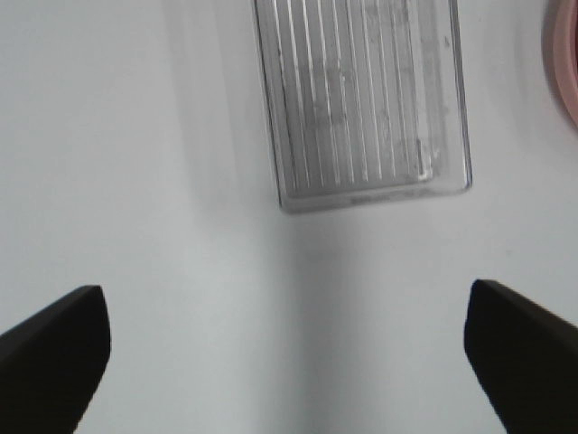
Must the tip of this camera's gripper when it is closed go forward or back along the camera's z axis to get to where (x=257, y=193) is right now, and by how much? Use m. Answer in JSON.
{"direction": "forward", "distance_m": 0.221}

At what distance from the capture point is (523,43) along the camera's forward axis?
344 mm

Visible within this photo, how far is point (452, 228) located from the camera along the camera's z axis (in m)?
0.351

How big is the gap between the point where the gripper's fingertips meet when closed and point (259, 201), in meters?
0.225

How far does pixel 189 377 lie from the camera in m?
0.347

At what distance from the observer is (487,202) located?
35.1cm

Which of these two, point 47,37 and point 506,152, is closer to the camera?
point 47,37

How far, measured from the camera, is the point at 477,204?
351 mm

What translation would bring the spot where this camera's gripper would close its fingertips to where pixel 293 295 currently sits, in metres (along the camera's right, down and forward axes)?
(0.005, 0.045, 0.227)

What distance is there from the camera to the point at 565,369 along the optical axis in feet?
0.274

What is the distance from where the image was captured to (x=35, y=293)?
0.339 m

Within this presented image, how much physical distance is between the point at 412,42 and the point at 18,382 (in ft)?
1.083

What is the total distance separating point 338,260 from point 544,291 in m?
0.166

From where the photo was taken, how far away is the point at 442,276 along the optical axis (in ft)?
1.156

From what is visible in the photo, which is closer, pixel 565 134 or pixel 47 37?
pixel 47 37

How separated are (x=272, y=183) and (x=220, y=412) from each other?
18.3 cm

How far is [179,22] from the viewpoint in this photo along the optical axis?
32.9 cm

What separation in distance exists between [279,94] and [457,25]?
14.5 centimetres

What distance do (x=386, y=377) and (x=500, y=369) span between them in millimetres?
270

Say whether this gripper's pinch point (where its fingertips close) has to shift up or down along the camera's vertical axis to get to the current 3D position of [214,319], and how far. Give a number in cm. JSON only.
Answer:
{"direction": "down", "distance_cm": 6.3}

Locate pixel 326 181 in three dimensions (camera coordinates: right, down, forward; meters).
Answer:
(0.030, -0.012, 0.344)

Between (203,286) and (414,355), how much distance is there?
0.175m

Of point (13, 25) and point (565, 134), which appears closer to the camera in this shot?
point (13, 25)

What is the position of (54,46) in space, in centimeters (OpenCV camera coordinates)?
(-16.9, -10.9, 32.6)

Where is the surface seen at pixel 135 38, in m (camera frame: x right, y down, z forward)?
(-0.111, -0.116, 0.329)
